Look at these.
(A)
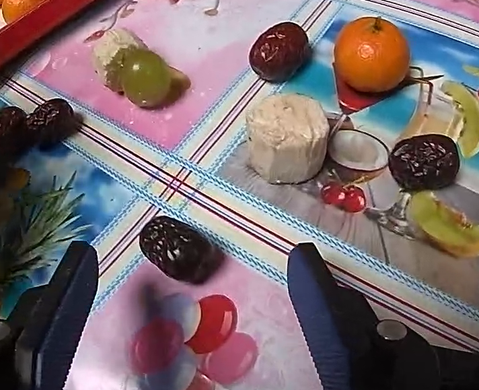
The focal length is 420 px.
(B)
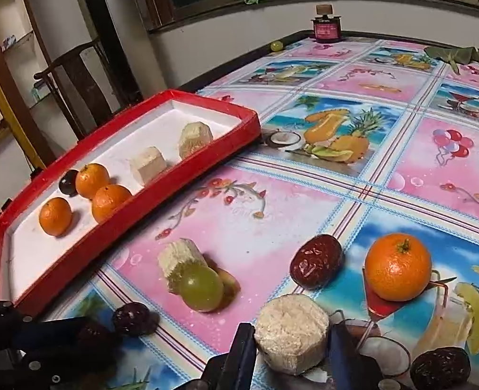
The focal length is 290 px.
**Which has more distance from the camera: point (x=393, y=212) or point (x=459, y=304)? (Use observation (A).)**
point (x=393, y=212)

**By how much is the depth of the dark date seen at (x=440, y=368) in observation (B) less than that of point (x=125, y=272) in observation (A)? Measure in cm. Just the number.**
6.8

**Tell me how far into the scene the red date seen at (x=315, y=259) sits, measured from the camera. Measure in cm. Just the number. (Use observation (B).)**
13.8

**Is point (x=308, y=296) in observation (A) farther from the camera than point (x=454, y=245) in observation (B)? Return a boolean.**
False

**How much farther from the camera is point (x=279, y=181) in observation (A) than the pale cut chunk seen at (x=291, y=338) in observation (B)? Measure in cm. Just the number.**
5.7

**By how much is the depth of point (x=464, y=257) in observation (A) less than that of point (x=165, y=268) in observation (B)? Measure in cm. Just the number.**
2.2

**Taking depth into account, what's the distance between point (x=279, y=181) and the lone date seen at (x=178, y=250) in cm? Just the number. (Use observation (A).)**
4.8

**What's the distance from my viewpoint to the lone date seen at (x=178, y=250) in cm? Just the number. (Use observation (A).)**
13.3

